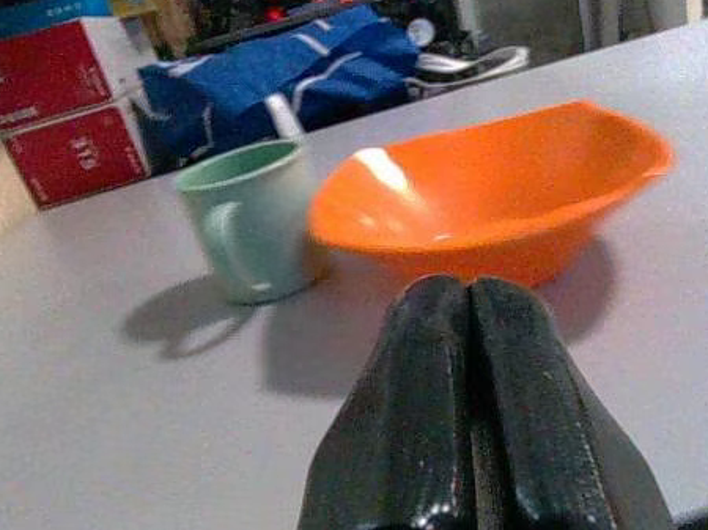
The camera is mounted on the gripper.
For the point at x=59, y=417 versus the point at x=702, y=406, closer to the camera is the point at x=702, y=406.
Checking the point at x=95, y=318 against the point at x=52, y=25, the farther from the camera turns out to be the point at x=52, y=25.
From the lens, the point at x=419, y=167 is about 16.4 in away.
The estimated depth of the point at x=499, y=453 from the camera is 2.5 in.
